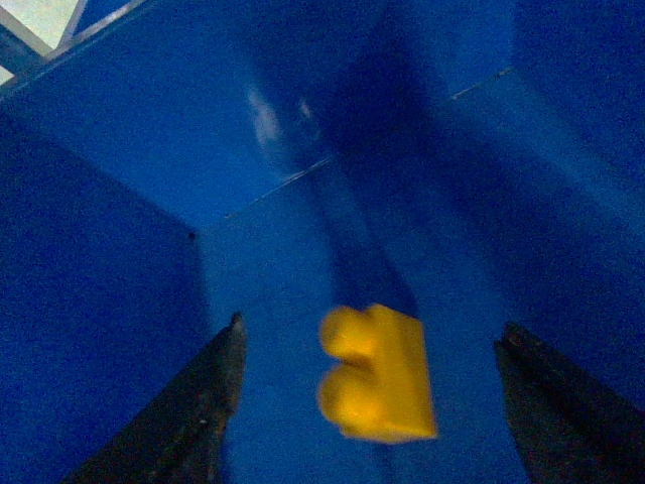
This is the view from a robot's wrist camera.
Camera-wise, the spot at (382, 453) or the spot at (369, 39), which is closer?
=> It looks like the spot at (382, 453) is nearer.
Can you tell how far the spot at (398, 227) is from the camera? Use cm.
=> Roughly 28.6 cm.
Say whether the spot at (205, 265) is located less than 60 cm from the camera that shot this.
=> Yes
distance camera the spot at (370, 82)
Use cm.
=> 32.2 cm from the camera.
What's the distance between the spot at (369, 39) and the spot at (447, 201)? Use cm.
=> That's roughly 13.2 cm.
